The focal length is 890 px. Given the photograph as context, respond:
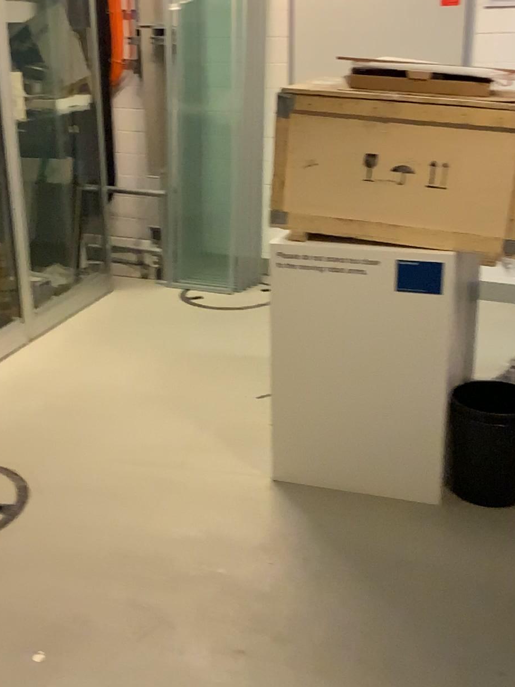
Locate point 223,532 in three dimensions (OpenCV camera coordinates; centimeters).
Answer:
(-11, 60, 287)

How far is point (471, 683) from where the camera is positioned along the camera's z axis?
2204 millimetres

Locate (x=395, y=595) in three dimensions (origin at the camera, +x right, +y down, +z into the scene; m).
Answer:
(0.39, 0.71, 2.55)

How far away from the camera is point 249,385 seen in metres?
4.03

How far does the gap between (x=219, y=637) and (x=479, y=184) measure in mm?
1508

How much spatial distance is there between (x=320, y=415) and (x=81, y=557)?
3.00 feet

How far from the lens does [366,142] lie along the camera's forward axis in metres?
2.77

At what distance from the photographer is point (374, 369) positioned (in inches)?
116

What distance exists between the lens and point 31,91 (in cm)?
462

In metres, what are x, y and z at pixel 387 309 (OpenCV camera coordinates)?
(0.42, -0.11, 2.86)

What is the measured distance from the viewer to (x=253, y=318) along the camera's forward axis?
497 centimetres

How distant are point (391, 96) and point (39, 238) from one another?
2745 mm

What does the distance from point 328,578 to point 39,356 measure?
7.47ft

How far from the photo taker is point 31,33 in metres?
4.58

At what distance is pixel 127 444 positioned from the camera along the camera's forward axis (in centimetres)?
349

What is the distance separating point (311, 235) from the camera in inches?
114
